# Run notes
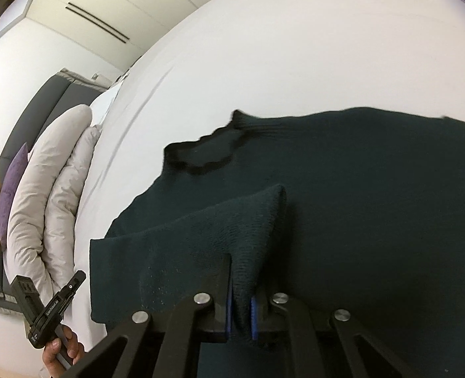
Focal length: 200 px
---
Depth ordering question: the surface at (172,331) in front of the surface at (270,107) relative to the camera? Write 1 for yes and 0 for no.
1
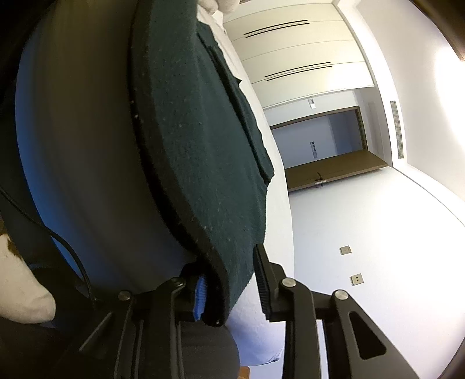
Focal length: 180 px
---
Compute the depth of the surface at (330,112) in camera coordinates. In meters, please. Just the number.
2.714
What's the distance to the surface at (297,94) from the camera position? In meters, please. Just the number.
2.252
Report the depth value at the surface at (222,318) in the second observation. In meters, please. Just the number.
0.098
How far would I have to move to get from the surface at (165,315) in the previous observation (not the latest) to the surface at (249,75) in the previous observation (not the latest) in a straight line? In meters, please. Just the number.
0.288
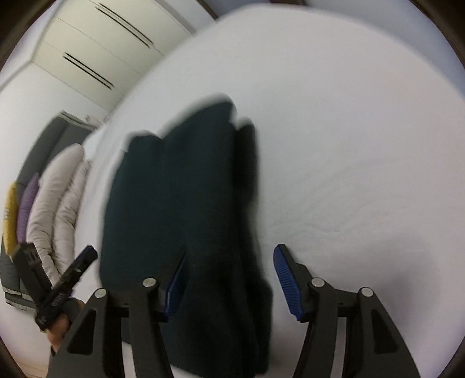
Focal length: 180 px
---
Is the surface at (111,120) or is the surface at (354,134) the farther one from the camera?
surface at (111,120)
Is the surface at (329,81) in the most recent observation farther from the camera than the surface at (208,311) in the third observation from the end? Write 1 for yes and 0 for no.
1
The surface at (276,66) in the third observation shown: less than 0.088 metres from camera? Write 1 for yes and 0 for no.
0
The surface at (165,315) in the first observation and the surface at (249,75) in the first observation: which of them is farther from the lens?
surface at (249,75) in the first observation
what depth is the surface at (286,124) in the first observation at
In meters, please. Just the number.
0.151
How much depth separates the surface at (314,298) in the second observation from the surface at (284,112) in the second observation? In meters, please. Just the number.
2.709
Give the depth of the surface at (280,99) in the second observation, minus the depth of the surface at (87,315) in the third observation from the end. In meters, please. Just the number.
2.060
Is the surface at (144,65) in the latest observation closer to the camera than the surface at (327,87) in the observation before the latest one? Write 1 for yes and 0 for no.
1
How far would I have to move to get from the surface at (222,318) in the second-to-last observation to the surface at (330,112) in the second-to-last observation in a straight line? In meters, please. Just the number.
3.654
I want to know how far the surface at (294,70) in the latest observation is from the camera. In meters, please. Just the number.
0.185
